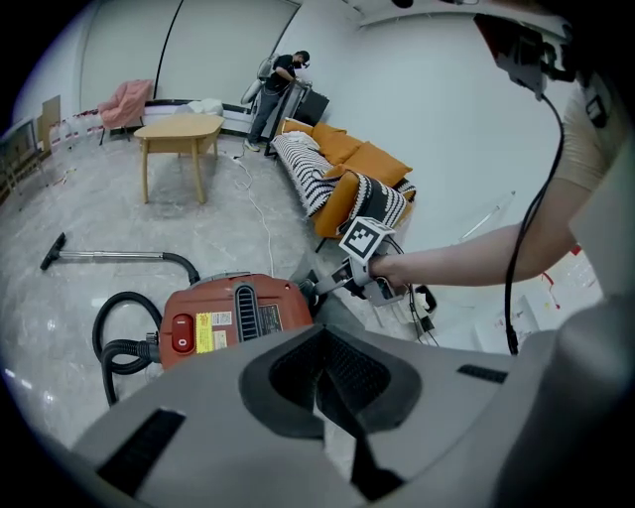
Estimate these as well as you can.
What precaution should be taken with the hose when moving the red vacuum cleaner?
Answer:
The hose should be kept clear of obstacles so that it does not snag or kink.
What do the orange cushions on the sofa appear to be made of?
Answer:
Soft fabric
Quick one: depth of the surface at (355,176)?
Answer:
Approx. 0.654 metres.
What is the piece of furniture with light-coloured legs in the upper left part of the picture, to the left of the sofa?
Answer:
It is a table.
